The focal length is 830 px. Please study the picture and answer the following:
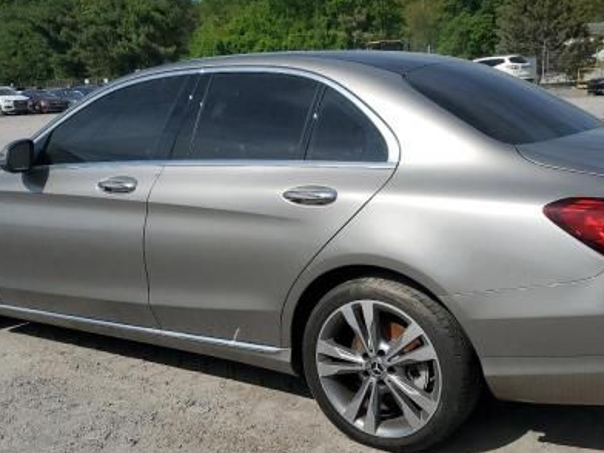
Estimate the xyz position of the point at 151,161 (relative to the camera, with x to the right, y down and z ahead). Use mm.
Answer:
(-736, -320, 4064)

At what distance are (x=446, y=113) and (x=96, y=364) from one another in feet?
8.06

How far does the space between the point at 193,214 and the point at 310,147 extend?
2.11 feet

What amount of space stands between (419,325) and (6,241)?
2530mm

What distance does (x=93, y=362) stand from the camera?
15.1 ft

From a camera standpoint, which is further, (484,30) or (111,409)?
(484,30)

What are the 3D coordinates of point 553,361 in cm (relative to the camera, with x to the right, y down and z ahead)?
(91, 49, 296)

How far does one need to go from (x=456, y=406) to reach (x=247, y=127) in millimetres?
1571

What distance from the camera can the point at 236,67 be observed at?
399cm

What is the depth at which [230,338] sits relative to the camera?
380 cm

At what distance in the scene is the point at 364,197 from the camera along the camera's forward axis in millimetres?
3273

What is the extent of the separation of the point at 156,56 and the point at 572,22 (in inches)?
1460

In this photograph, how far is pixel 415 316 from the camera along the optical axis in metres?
3.16

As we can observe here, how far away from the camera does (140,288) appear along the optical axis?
404 cm

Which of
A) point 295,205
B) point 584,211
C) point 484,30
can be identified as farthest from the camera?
point 484,30

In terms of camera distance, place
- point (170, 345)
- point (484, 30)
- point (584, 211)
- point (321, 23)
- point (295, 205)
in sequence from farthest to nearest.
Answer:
point (484, 30) → point (321, 23) → point (170, 345) → point (295, 205) → point (584, 211)

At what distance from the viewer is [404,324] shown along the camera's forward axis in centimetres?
326

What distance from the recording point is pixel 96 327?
4.35 m

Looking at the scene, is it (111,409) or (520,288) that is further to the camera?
(111,409)

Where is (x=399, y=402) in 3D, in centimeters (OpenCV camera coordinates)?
(40, 71, 332)

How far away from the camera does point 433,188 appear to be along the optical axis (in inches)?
124

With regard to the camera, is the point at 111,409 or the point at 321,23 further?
the point at 321,23

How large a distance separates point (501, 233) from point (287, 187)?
97cm
